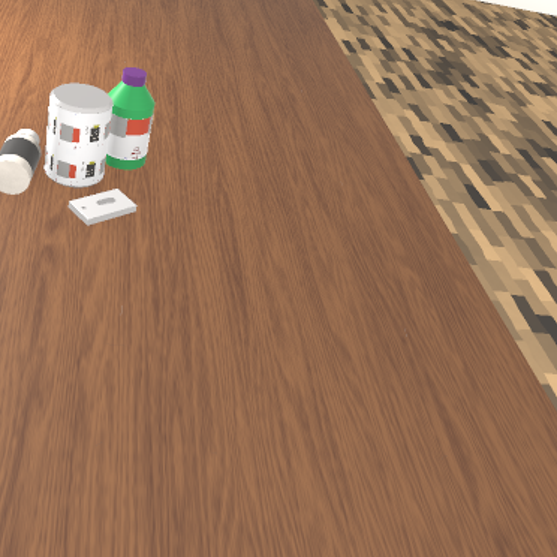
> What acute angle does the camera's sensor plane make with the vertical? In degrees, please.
36 degrees
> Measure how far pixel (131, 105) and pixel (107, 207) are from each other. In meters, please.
0.140 m
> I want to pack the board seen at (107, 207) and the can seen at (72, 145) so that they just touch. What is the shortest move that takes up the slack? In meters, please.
0.025 m
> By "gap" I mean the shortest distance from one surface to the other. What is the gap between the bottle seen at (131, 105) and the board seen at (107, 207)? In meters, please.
0.062 m
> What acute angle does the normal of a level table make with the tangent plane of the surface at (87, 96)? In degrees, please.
90 degrees
